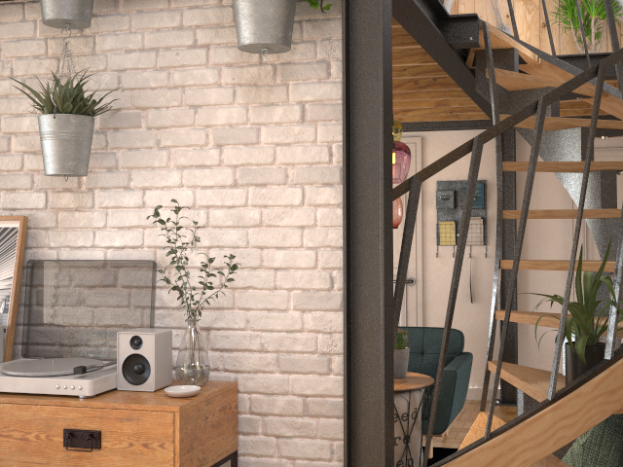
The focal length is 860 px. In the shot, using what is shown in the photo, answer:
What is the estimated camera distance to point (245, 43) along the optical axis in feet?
8.99

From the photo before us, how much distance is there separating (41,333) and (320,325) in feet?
3.47

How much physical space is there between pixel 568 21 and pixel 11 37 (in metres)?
4.73

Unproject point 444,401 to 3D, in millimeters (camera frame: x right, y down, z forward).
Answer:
(849, 1071, 5497)

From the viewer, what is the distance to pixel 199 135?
307 centimetres

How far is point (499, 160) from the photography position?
13.0ft

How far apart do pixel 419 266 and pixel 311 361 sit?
4742 mm

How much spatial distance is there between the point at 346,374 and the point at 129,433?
2.25 ft

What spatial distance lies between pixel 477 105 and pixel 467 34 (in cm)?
215

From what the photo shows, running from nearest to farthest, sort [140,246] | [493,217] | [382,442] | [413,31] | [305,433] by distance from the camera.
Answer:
1. [382,442]
2. [305,433]
3. [140,246]
4. [413,31]
5. [493,217]

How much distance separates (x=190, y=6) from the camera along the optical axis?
3.08 m

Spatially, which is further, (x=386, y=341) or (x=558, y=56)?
(x=558, y=56)

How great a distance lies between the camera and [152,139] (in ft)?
10.3

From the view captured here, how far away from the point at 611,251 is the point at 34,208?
7.87 feet

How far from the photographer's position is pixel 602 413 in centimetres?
287

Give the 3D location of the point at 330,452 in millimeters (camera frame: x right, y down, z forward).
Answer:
(65, 735, 2920)

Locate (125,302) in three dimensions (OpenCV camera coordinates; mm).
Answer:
(-661, 243, 3139)

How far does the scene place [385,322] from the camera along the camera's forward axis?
2.78 metres

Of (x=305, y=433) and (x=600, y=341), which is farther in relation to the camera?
(x=600, y=341)

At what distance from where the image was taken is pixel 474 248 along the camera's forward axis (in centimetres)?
745

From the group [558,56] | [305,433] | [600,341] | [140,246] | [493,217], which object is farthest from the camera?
[493,217]

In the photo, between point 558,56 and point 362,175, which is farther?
point 558,56

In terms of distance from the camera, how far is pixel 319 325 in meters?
2.93
